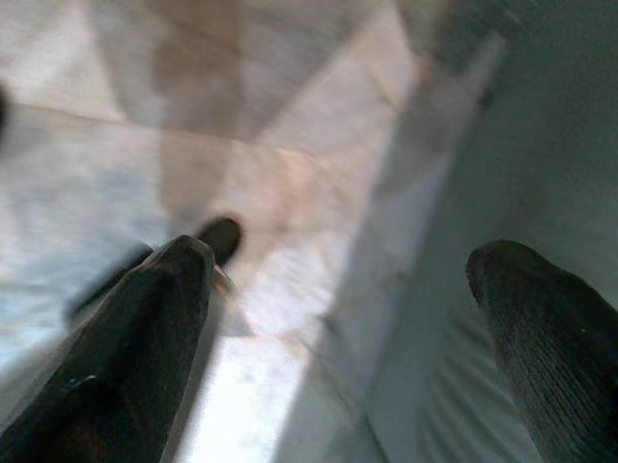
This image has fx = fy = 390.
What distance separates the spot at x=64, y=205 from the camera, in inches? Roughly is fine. Looks like 23 inches.
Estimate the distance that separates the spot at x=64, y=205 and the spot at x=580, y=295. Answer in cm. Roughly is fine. About 66 centimeters, straight-line.
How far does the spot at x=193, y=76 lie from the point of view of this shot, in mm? Its depth is about 597 millimeters.
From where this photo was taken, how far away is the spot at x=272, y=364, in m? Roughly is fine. 0.70 meters or so.
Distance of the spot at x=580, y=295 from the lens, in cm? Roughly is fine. It's 7 centimeters away.
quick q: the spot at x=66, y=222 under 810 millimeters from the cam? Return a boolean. True
